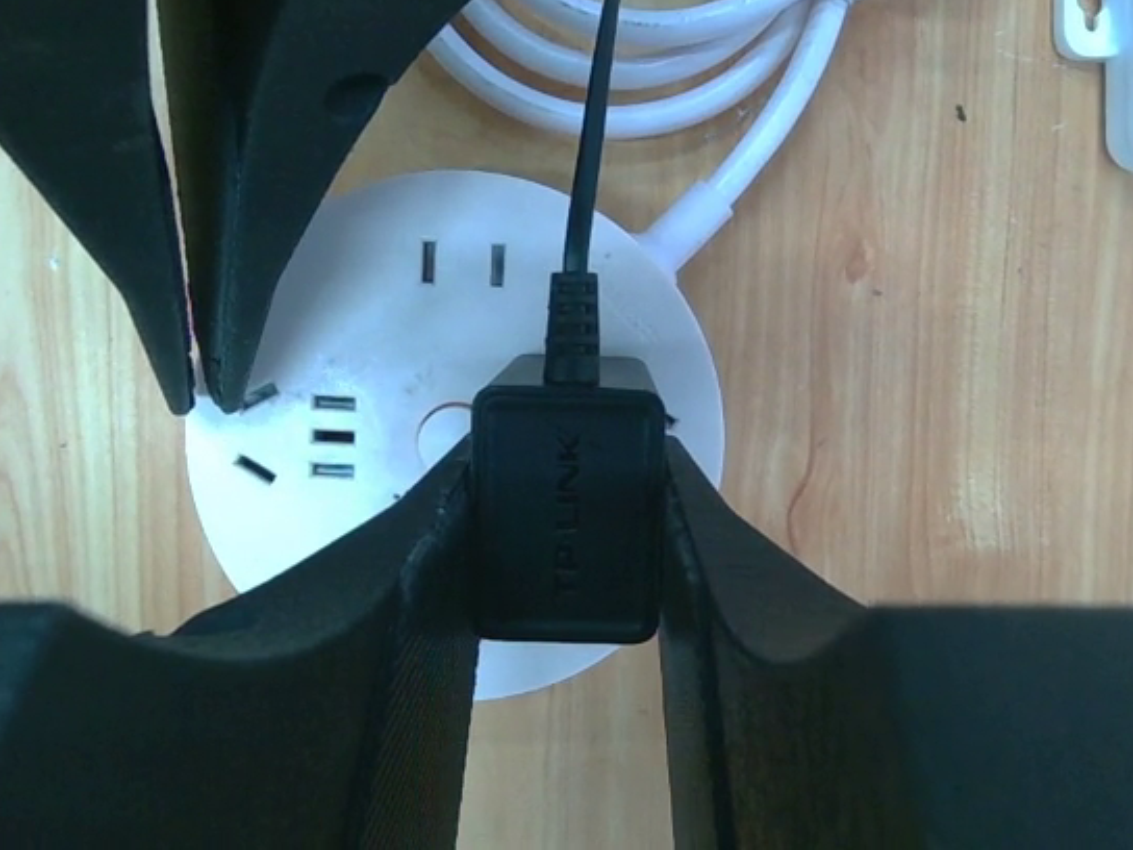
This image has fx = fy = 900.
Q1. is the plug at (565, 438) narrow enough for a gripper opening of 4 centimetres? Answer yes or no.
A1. Yes

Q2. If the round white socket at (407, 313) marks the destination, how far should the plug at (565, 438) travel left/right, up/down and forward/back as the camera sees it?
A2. 3.2 centimetres left / 1.8 centimetres up / 4.7 centimetres forward

